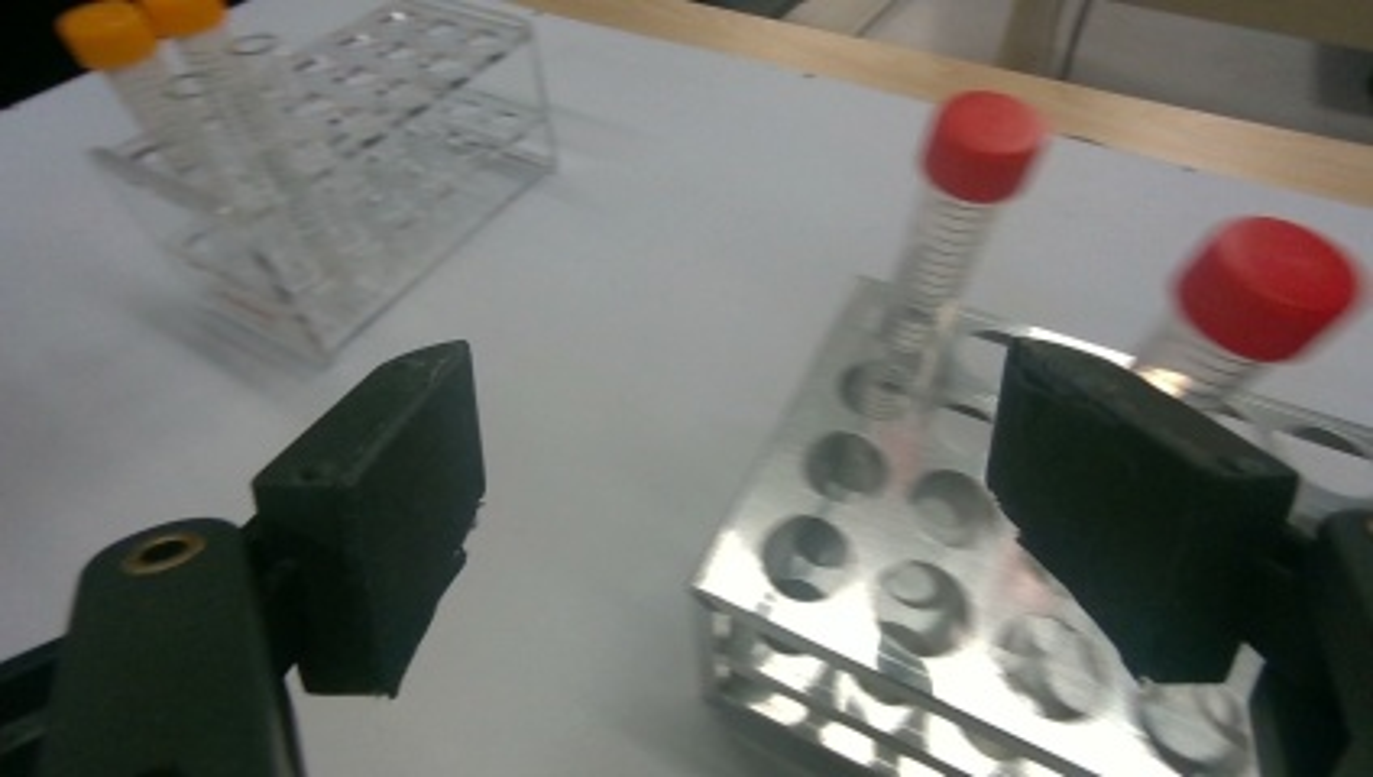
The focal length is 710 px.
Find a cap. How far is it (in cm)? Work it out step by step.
Position in the image: (1270, 280)
Edges: (1220, 344), (1311, 235)
Apparent size = sqrt((1311 - 1220)^2 + (344 - 235)^2) = 142 px
Physical size ≈ 2.0 cm
Depth = focal length * physical size / apparent size = 710 * 2.0 / 142 = 10.0 cm
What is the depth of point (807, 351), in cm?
27.2
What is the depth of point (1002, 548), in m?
0.139
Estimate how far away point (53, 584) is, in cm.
22.0
